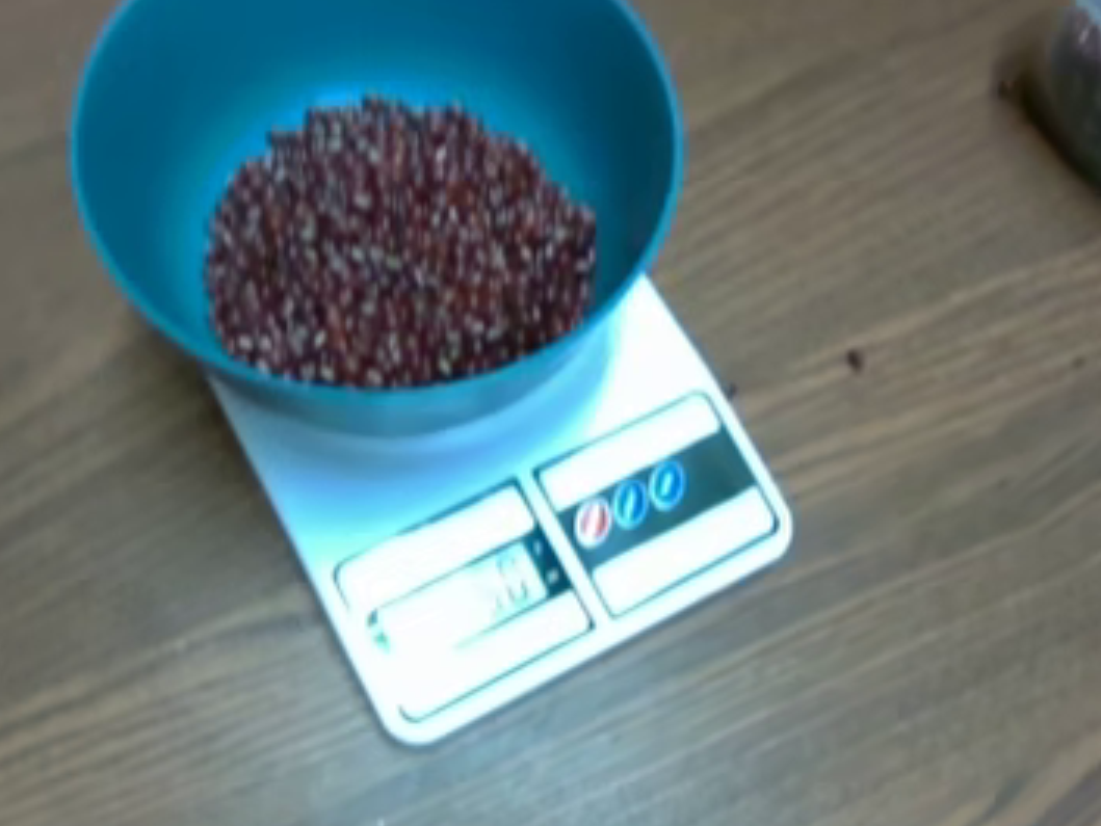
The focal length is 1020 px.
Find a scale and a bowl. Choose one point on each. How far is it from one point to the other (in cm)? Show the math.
Scale: at (513, 537), depth: about 32.9 cm
Bowl: at (216, 67), depth: about 31.6 cm
Offset in the image plane: about 17.5 cm
Depth offset = 32.9 - 31.6 = 1.3 cm
Distance = sqrt(offset in the image plane^2 + depth offset^2) = sqrt(17.5^2 + 1.3^2) = 17.5 cm
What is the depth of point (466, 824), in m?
0.320
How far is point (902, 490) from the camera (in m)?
0.364
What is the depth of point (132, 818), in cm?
31.4
